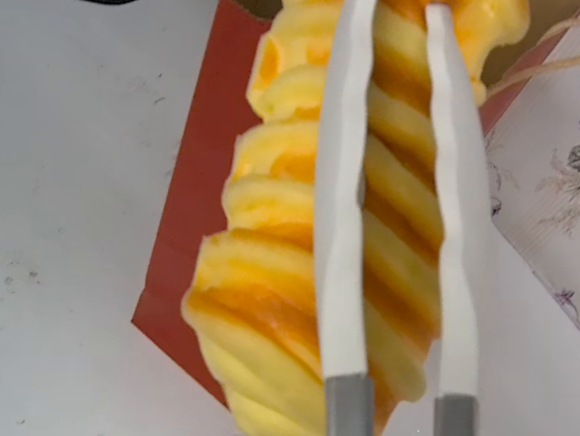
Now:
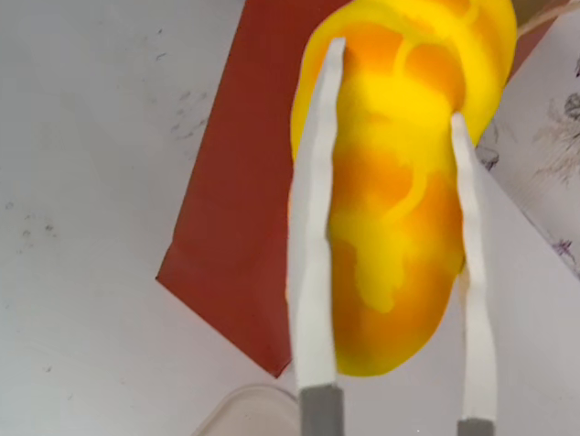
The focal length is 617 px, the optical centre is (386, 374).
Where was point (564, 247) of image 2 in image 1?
[566, 297]
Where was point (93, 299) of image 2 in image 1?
[74, 348]
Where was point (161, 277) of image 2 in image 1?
[137, 321]
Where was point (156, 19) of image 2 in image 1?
[157, 63]
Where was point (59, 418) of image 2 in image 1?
out of view
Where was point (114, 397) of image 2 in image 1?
out of view
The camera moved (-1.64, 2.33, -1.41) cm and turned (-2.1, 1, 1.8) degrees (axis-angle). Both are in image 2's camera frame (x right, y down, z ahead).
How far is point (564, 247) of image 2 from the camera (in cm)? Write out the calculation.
In image 1: (566, 297)
Lens distortion: small, but non-square pixels can throw off triangulation
Depth ≈ 71.2 cm
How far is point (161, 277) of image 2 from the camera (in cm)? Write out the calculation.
In image 1: (137, 321)
Lens distortion: small, but non-square pixels can throw off triangulation
Depth ≈ 44.0 cm
